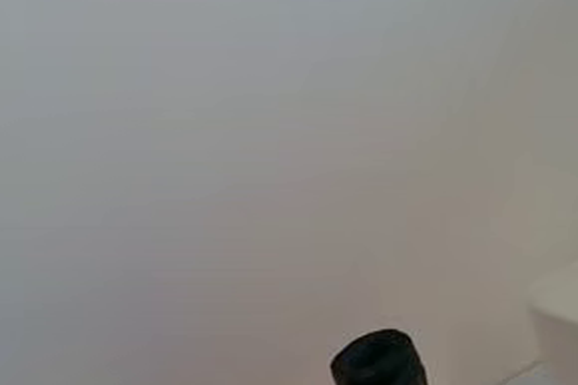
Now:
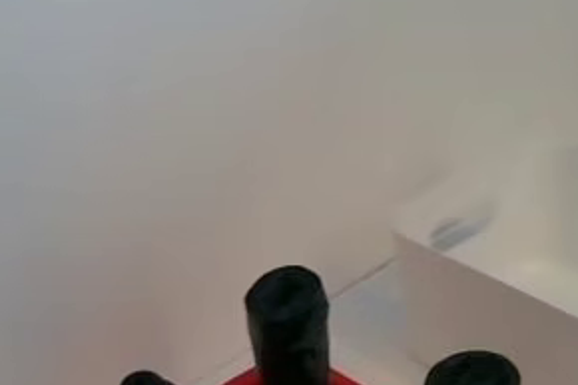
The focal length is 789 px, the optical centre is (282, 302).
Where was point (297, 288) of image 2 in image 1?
[386, 349]
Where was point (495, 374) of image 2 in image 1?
out of view
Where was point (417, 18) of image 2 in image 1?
[553, 92]
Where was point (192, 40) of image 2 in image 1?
[302, 129]
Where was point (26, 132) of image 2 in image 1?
[142, 222]
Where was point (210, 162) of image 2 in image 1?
[332, 247]
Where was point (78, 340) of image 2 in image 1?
out of view
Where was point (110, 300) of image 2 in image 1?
out of view
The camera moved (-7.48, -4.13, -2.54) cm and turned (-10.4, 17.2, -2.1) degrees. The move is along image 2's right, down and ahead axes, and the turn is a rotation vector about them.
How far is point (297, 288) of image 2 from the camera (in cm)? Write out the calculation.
Same point in image 1: (386, 349)
Lens distortion: small
With the camera's turn undone = (386, 349) rotated by (10.4, -17.2, 2.1) degrees = (147, 203)
Shift in x = 147 − 297 = -150 px
Pixels from centre = 147 − 282 = -135 px
Depth = (focal length × move right − pixels from centre × move ahead) / shift = (789 × (-7.48) − (-135) × (-2.54)) / (-150) = (-5901.72 − 342.9) / (-150) = -6244.62 / (-150) = 41.6 cm
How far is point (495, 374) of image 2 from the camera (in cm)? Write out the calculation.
Same point in image 1: out of view, so can't triangulate
Depth by eye ≈ 35.0 cm
